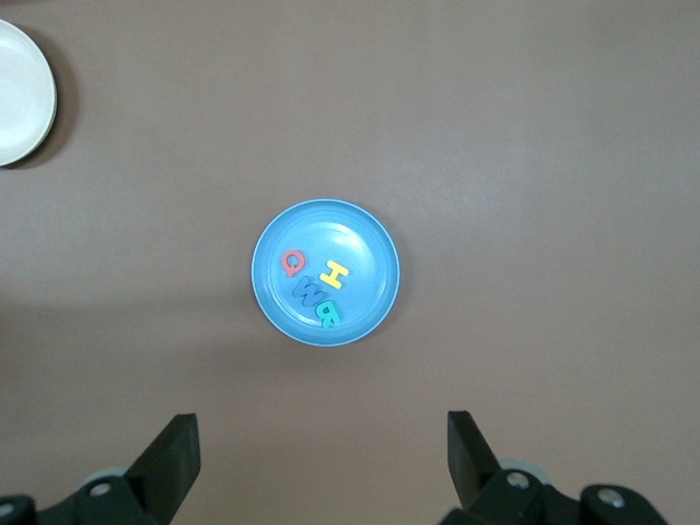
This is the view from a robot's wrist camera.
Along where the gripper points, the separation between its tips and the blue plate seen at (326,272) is 42.1 centimeters.
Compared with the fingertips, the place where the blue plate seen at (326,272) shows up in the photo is higher.
